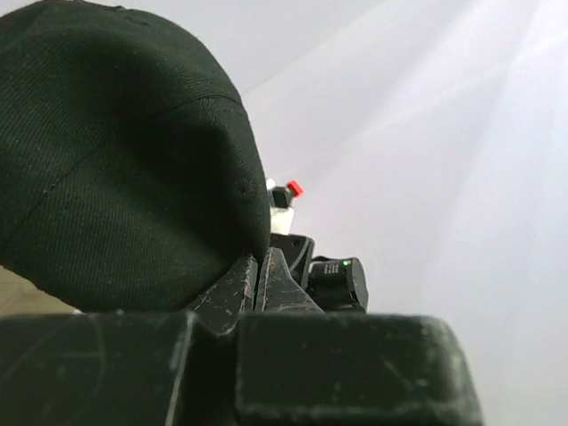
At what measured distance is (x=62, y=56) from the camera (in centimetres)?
10.5

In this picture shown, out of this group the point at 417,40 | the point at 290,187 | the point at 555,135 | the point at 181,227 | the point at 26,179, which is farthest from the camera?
the point at 417,40

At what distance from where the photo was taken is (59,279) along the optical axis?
0.111m

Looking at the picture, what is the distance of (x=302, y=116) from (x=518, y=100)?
44.8 cm

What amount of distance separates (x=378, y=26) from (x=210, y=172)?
79.5cm

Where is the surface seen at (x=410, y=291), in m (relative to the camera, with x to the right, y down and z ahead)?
(0.281, 0.175, 0.782)

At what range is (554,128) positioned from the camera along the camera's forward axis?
651 millimetres

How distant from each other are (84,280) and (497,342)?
82.0 cm

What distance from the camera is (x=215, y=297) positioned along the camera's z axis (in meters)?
0.089

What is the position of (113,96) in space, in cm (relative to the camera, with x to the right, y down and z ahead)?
(-5.6, -3.8, 11.4)

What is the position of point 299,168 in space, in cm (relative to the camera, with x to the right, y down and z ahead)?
(3.8, -11.1, 87.8)

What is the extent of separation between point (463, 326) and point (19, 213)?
2.695 ft

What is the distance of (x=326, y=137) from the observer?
84.3cm

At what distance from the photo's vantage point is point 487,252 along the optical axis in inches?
28.01

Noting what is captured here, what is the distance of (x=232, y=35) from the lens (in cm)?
68.6

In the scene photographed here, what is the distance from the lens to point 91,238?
0.113 meters

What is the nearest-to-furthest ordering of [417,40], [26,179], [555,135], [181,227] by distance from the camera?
[26,179] → [181,227] → [555,135] → [417,40]

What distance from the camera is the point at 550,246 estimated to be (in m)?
0.664

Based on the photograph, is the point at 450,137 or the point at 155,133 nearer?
the point at 155,133

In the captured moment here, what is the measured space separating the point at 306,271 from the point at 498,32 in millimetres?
658

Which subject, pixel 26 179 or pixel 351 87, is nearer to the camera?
pixel 26 179

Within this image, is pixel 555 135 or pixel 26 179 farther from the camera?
pixel 555 135

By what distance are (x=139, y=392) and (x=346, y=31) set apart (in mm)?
899
